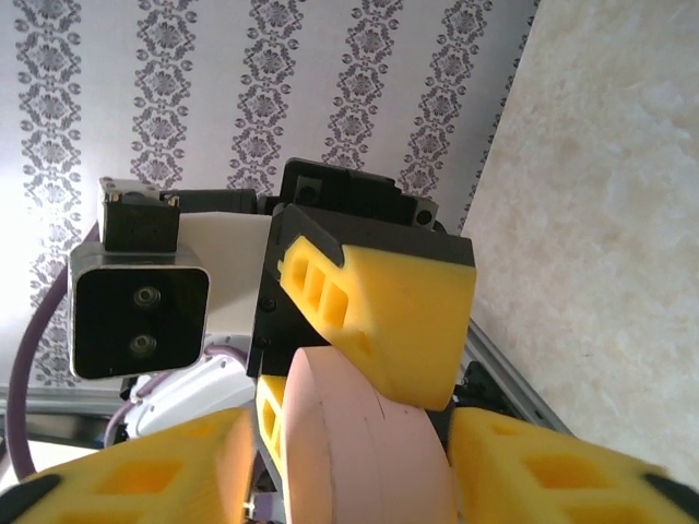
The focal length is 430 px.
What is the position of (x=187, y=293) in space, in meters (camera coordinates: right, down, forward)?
(-0.055, 0.009, 0.146)

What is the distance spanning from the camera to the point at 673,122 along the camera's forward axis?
0.376m

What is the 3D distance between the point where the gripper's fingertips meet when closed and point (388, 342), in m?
0.021

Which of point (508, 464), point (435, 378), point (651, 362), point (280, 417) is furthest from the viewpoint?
point (651, 362)

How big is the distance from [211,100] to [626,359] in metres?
0.593

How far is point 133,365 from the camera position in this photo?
146mm

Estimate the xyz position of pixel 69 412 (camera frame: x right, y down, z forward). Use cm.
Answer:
(-48.3, 25.1, 73.2)

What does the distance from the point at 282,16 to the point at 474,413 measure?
63.1 centimetres

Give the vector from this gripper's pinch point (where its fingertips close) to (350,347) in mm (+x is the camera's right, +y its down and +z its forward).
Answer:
(-1, -17, 5)

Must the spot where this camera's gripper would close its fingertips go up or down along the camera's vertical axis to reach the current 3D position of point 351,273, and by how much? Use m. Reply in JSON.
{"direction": "up", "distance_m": 0.034}

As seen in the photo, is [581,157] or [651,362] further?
[581,157]

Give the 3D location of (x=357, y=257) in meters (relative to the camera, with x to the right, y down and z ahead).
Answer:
(0.002, -0.002, 0.099)

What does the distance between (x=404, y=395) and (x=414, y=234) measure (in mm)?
45

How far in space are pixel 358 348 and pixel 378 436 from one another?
2.1cm

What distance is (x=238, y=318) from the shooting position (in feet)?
0.567

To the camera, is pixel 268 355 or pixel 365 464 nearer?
pixel 365 464

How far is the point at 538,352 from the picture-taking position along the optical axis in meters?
0.498

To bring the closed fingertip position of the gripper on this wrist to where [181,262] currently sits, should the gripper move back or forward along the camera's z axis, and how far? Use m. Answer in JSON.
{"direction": "forward", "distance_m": 0.051}

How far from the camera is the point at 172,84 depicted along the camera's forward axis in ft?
1.924

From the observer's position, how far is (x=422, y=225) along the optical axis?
164mm

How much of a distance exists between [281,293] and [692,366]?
0.352 m

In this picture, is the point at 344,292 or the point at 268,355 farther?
the point at 268,355

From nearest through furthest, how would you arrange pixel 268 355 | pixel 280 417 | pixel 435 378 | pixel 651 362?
pixel 435 378, pixel 280 417, pixel 268 355, pixel 651 362

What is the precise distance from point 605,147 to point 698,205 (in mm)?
123

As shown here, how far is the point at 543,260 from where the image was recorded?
51.0 centimetres

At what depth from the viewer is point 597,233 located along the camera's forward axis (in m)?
0.439

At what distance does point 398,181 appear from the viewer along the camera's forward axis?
2.341 ft
